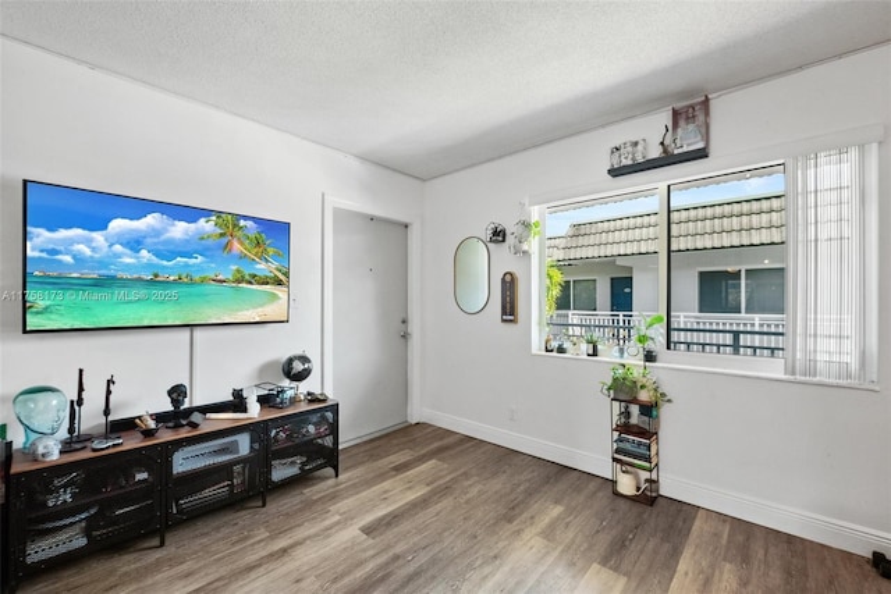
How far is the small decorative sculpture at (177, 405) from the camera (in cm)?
226.6
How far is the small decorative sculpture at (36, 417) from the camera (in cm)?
188.1
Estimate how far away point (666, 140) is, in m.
2.602
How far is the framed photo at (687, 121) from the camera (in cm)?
248.4
